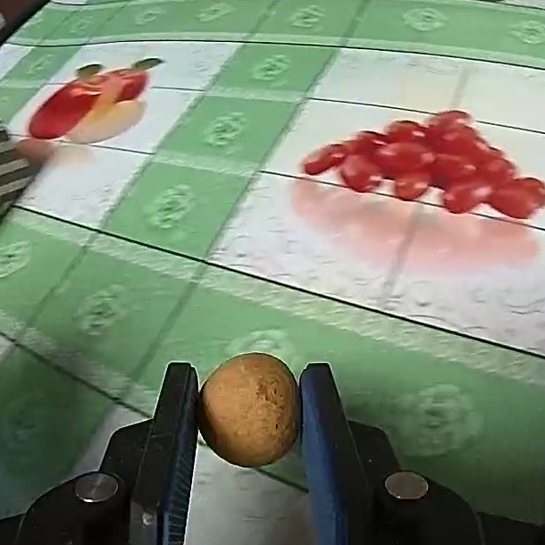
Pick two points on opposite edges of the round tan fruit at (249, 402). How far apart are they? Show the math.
Physical span ≈ 2.4 cm
Edge pixels: (249, 353), (249, 467)
Span in pixels = 467 - 353 = 114 px
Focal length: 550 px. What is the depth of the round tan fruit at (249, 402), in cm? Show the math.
Depth = focal length · physical span / span in pixels = 550 · 2.4 / 114 = 11.6 cm
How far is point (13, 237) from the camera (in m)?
0.252
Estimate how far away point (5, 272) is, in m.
0.237
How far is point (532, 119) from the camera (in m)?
0.201
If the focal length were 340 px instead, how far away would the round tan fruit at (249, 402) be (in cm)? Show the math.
Depth = focal length · physical span / span in pixels = 340 · 2.4 / 114 = 7.2 cm
